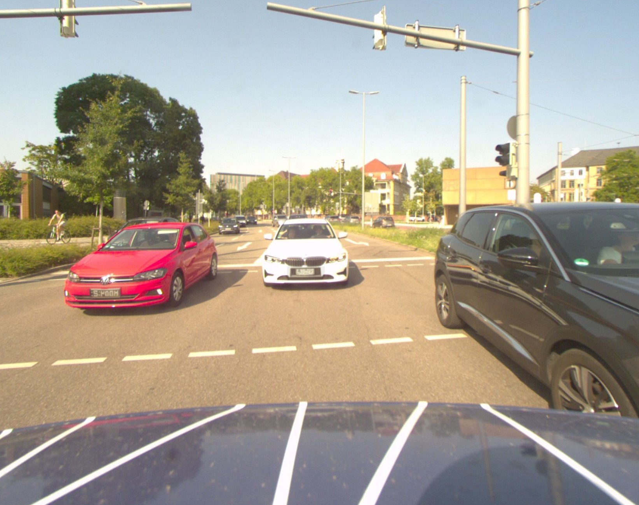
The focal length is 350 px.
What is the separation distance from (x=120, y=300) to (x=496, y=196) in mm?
47949

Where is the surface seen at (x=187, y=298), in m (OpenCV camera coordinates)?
(-2.76, 0.93, 7.34)

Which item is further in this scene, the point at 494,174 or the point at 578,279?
the point at 494,174

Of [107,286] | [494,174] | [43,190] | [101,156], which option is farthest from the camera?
[494,174]

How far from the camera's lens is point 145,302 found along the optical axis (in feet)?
17.7

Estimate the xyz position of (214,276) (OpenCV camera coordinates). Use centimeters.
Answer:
(-264, 57, 879)

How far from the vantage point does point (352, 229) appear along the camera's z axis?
29.4m

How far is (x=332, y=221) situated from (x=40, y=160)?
193ft

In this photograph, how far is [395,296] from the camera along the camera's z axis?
7.30 m

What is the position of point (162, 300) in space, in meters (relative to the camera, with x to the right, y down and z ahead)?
(-2.51, 0.75, 5.60)

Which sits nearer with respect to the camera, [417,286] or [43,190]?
[417,286]

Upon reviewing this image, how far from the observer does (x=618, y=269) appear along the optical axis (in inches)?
141

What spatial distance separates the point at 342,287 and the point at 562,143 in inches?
1124

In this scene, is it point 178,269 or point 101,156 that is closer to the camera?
point 178,269

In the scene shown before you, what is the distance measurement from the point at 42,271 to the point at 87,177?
4.75m

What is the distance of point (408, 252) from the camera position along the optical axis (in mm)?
14735

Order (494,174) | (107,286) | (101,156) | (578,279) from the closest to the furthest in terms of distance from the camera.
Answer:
(578,279), (107,286), (101,156), (494,174)

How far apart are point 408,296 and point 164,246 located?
18.7 ft

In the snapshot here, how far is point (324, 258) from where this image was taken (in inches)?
303

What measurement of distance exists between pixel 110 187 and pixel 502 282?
15561mm

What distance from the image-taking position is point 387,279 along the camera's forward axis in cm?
911

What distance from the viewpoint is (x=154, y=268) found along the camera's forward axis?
5788 millimetres

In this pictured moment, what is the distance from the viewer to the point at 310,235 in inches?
415
